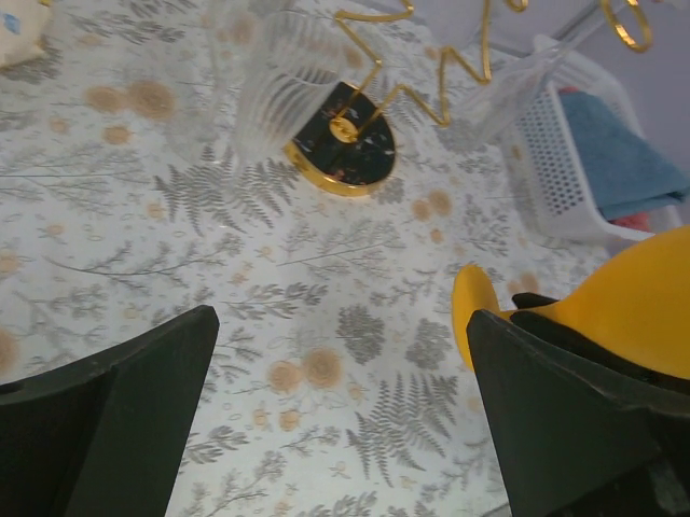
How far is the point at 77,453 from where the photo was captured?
0.244 ft

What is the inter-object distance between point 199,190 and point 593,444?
1.295 ft

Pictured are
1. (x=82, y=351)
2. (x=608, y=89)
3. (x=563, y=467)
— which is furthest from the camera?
(x=608, y=89)

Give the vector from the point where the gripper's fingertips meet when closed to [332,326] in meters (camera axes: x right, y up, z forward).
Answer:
(-0.011, -0.045, 0.278)

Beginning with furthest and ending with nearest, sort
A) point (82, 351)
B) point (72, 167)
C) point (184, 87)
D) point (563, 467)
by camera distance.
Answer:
point (184, 87)
point (72, 167)
point (82, 351)
point (563, 467)

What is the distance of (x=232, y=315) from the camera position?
38.1 centimetres

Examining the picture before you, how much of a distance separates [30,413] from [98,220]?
13.23 inches

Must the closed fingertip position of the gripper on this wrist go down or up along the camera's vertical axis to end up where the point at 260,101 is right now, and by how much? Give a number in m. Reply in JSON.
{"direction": "up", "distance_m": 0.122}

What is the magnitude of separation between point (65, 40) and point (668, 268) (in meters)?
0.51

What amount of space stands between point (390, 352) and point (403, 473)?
4.66 inches

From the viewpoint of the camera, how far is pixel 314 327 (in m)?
0.42

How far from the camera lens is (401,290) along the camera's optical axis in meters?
0.49

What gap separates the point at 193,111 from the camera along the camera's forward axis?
43.1 centimetres

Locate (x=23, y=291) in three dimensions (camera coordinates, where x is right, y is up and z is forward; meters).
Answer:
(-0.243, -0.020, 0.310)

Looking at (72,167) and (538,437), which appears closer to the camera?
(538,437)

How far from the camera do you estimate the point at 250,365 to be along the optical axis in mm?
374

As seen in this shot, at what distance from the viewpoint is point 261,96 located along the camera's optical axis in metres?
0.26

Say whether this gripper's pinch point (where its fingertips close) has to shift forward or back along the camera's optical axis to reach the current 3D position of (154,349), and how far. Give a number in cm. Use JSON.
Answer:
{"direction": "back", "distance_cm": 4.5}

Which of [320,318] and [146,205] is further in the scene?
[320,318]

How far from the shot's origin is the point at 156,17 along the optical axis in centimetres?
44.8

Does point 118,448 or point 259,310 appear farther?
point 259,310

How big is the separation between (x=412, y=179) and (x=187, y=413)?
0.48 m

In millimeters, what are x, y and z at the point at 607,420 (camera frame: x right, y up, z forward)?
(44, -27, 71)

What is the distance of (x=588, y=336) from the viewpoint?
0.24m

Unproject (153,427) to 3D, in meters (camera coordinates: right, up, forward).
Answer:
(-0.048, -0.040, 0.103)

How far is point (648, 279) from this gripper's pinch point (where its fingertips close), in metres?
0.17

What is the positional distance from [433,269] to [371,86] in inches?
10.66
